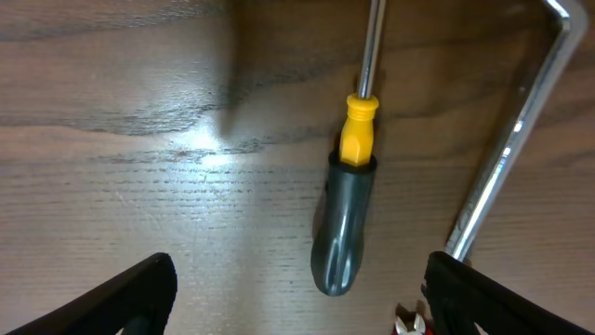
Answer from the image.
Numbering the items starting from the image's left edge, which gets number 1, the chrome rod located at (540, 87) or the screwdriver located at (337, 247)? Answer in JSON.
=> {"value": "the screwdriver"}
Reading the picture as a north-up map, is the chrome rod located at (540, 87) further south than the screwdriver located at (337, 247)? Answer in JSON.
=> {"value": "no"}
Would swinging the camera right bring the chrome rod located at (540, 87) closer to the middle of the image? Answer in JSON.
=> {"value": "yes"}
